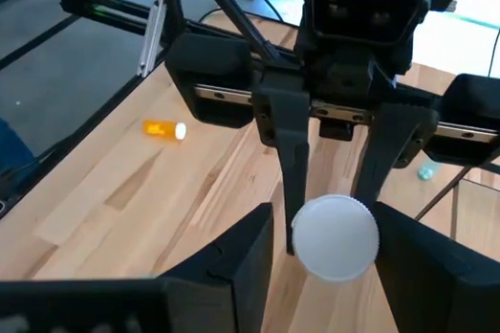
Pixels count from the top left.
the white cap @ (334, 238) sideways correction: Right 0.1 cm.
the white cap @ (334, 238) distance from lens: 9.6 cm.
